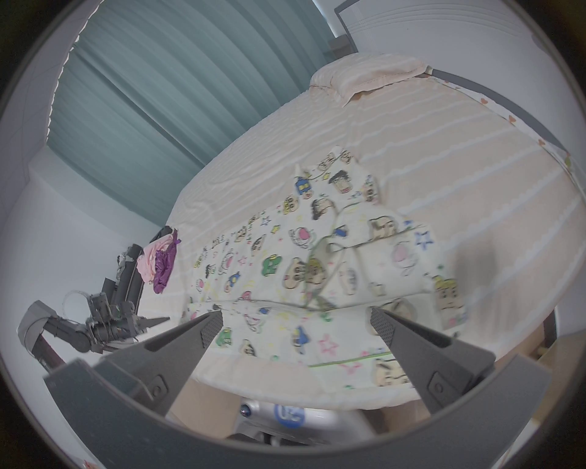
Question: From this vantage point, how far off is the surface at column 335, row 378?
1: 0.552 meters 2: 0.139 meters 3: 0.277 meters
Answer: 2

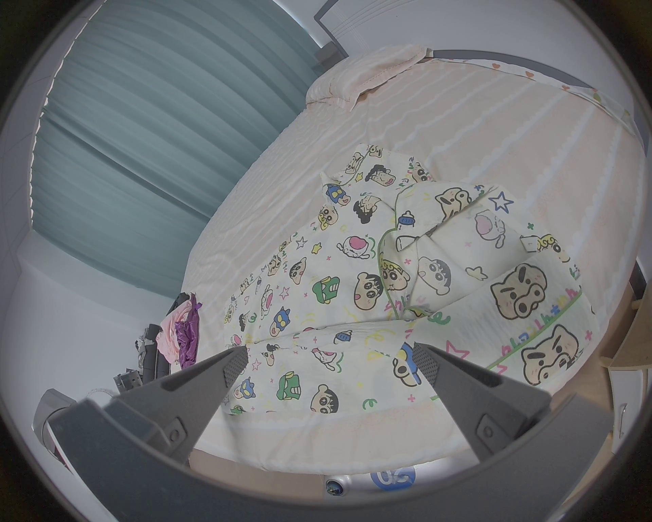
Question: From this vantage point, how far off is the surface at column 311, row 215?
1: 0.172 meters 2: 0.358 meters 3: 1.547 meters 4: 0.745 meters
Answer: 2

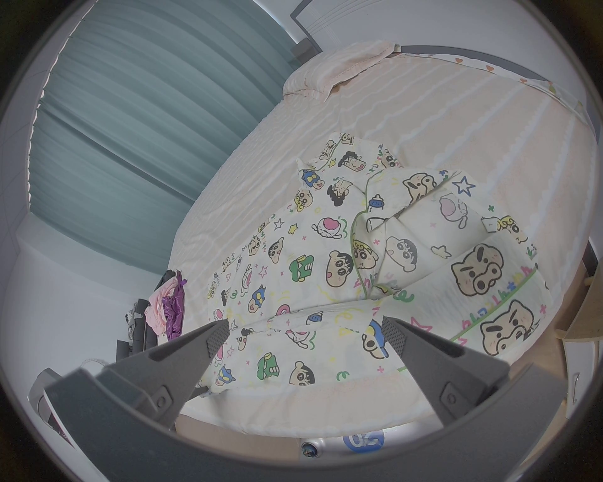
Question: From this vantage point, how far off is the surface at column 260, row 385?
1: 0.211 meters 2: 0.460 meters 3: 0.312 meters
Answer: 1

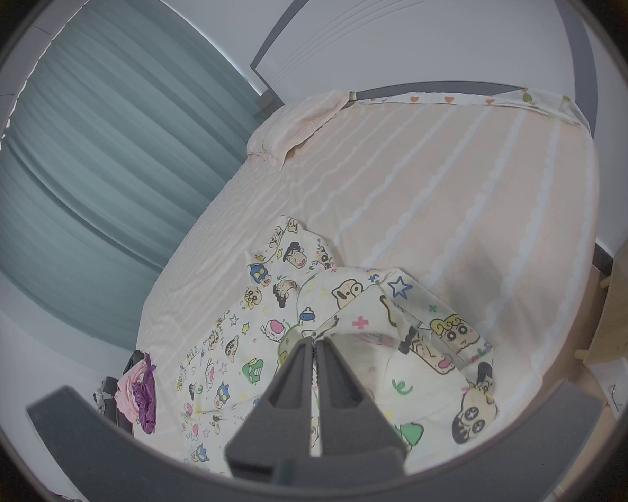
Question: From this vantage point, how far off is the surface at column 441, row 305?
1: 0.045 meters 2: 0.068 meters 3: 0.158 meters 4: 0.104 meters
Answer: 3

